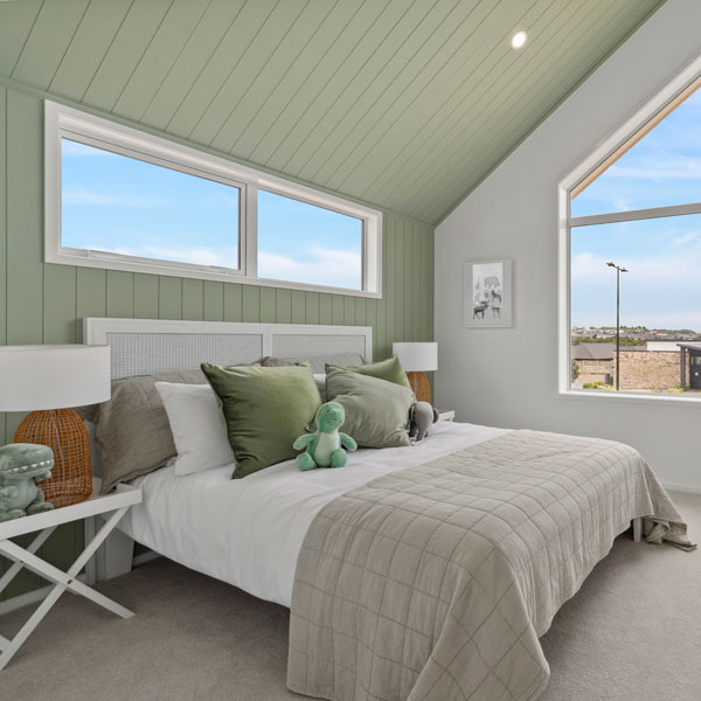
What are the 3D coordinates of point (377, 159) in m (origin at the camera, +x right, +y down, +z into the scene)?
(0.19, -1.32, 3.78)

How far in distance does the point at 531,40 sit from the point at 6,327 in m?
3.39

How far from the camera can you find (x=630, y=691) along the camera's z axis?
66.1 inches

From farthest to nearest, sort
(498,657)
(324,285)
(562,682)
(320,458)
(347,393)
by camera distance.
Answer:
(324,285) → (347,393) → (320,458) → (562,682) → (498,657)

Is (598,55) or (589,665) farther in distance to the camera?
(598,55)

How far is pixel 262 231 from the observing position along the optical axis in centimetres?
348

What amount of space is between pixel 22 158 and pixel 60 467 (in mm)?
1261

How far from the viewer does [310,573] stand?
5.43 feet

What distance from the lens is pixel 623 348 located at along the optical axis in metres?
4.21

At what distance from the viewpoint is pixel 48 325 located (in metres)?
2.31

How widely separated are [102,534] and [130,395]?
0.59 metres

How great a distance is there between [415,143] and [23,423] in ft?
9.83

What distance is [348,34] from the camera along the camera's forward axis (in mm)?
2793

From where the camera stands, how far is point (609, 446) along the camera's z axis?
271 centimetres

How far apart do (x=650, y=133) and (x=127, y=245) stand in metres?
3.77

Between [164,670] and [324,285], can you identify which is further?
[324,285]

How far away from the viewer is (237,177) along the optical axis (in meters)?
3.19

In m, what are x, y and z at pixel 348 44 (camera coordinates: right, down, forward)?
(-0.01, -1.59, 2.85)

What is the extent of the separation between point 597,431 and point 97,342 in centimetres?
352

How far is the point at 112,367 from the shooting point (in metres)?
2.49

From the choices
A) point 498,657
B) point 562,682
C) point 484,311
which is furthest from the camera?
point 484,311

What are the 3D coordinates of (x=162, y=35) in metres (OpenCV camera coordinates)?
(-0.79, -1.33, 2.32)

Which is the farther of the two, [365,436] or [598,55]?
[598,55]
